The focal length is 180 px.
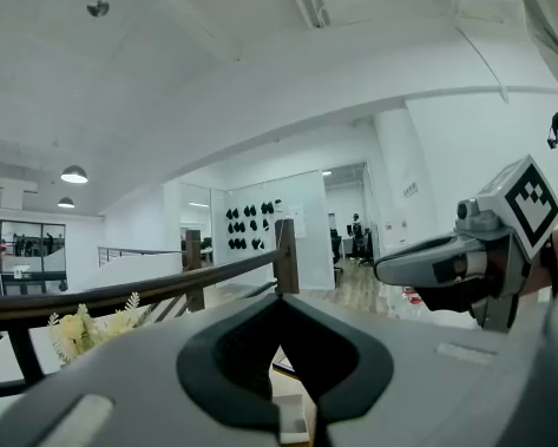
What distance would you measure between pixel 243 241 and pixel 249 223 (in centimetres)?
45.0

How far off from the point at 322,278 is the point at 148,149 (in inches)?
161.59

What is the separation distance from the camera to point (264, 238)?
3.884m

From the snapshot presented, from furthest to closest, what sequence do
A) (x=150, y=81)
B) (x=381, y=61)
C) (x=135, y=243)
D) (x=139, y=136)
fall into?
(x=135, y=243), (x=139, y=136), (x=150, y=81), (x=381, y=61)

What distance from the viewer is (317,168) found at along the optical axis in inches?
131.92

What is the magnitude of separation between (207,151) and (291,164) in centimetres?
203.1

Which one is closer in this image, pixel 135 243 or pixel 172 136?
pixel 172 136

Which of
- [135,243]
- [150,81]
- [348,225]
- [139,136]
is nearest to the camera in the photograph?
[150,81]

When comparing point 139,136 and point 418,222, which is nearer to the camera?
point 418,222

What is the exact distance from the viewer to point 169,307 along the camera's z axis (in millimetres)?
1809

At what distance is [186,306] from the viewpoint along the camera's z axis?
206.4cm

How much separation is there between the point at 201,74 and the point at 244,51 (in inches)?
30.10

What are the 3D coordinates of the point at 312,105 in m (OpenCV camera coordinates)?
(0.300, -1.047, 1.373)

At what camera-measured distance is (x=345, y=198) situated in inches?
209.52

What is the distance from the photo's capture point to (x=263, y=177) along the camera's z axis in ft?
12.664

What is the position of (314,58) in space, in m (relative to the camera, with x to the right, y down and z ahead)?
(0.369, -1.654, 1.348)

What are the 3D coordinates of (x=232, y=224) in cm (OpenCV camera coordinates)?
(-112.3, 3.4, 424.5)

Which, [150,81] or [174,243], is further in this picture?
[174,243]

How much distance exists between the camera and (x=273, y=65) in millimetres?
1550

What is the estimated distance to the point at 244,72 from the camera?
1716 millimetres

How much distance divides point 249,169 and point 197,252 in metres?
2.462

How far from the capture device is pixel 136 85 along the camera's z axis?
1.816 m

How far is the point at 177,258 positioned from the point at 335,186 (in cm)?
484.3
